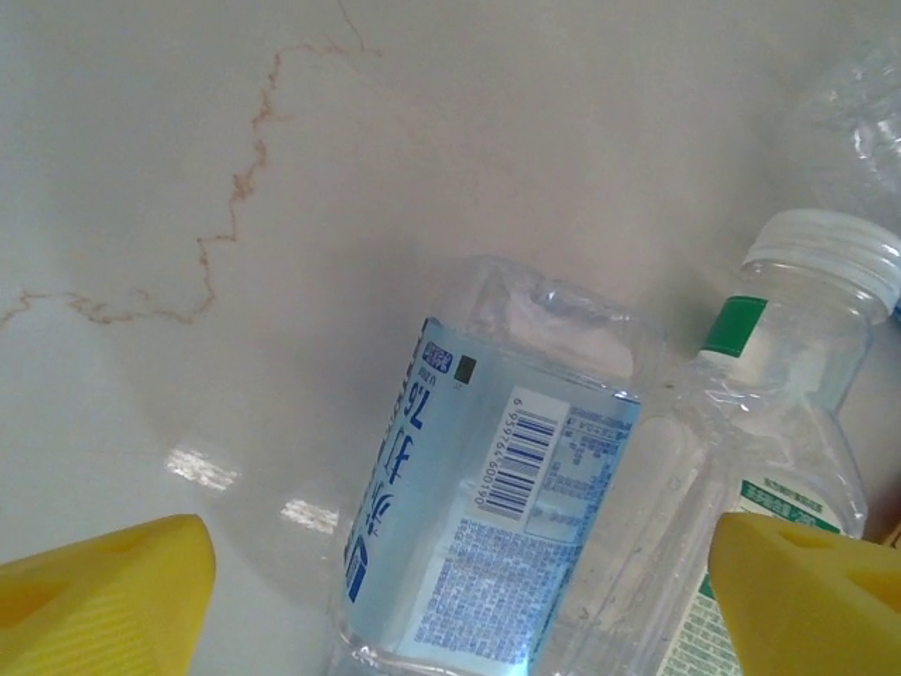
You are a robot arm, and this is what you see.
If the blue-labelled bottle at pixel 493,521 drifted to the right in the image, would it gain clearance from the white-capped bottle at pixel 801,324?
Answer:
No
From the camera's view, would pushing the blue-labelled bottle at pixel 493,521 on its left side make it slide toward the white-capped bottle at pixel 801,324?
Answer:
Yes
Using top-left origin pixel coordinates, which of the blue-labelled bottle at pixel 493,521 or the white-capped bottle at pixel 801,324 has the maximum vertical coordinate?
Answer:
The blue-labelled bottle
